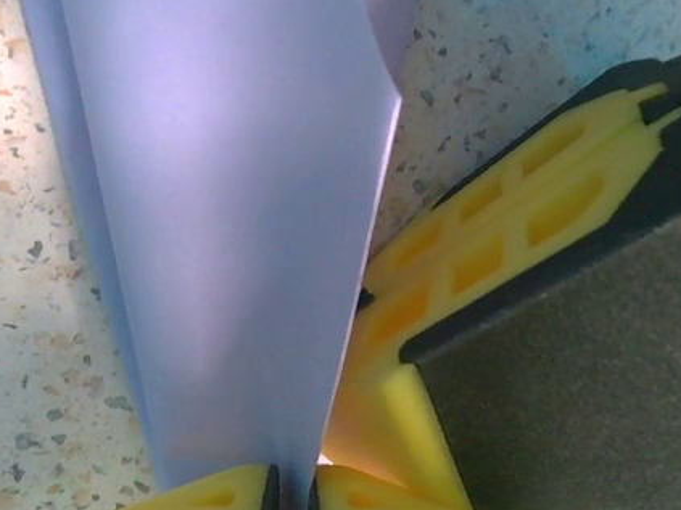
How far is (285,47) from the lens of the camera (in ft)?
0.327

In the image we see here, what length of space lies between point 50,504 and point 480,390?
7.2 centimetres

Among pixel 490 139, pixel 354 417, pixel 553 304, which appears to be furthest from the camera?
pixel 490 139

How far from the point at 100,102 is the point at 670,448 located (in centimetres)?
8.5

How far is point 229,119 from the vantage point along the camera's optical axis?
0.099 metres

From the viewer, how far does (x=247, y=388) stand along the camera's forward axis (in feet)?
0.328

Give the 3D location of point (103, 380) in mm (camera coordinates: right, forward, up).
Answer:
(-38, 97, -20)

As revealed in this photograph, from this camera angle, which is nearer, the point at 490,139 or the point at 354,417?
the point at 354,417

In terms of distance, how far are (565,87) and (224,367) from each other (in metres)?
0.085

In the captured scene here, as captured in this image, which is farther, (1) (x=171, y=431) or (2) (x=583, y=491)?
(1) (x=171, y=431)

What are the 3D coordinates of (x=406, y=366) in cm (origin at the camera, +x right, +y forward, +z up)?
(0.7, 6.8, -1.2)

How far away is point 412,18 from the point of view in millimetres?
114

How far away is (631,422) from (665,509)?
0.012 metres

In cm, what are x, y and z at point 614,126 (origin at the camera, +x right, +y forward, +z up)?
(3.3, 7.9, 1.6)

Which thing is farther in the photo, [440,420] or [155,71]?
[155,71]

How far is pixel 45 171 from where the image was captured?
9.3 cm

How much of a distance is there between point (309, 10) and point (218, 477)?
72mm

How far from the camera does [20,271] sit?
92mm

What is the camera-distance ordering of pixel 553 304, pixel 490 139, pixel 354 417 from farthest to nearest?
pixel 490 139 > pixel 354 417 > pixel 553 304

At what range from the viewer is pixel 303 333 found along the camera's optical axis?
3.83 inches

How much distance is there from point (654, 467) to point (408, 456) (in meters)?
0.025

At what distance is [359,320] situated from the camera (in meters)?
0.091

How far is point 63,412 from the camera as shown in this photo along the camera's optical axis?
9.5 cm
